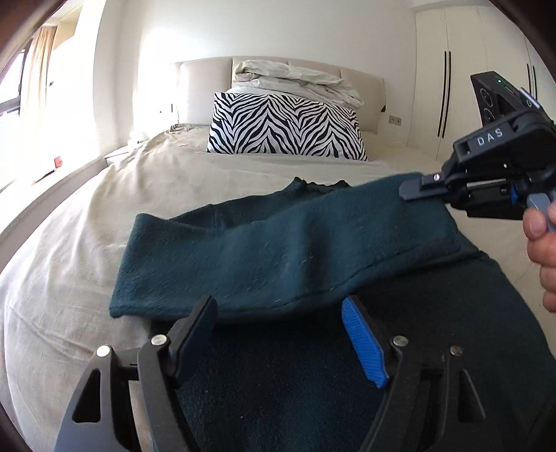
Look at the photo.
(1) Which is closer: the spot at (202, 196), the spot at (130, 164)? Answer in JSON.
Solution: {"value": "spot at (202, 196)"}
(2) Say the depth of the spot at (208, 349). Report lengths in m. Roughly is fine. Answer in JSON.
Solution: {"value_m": 0.13}
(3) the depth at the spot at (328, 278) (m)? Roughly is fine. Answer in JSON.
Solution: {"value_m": 0.14}
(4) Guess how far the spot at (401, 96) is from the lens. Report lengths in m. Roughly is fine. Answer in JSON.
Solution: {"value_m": 1.59}
